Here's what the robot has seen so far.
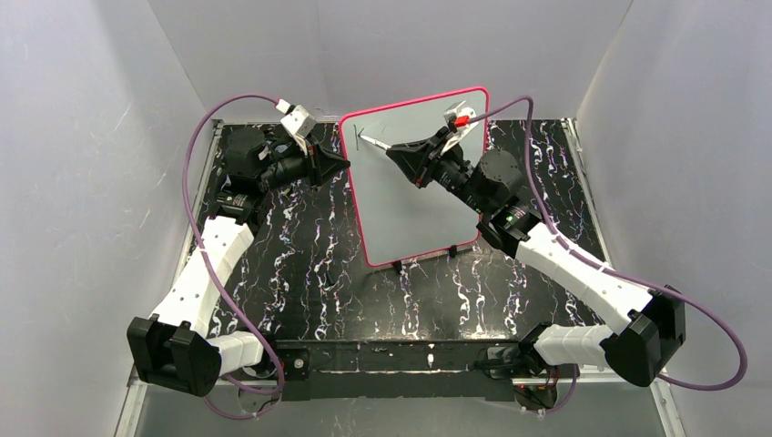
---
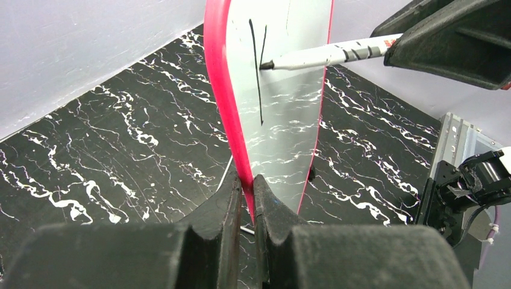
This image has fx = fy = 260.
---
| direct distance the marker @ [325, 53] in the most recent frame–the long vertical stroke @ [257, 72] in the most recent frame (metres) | 0.035 |
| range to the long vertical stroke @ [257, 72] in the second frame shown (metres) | 0.115 |
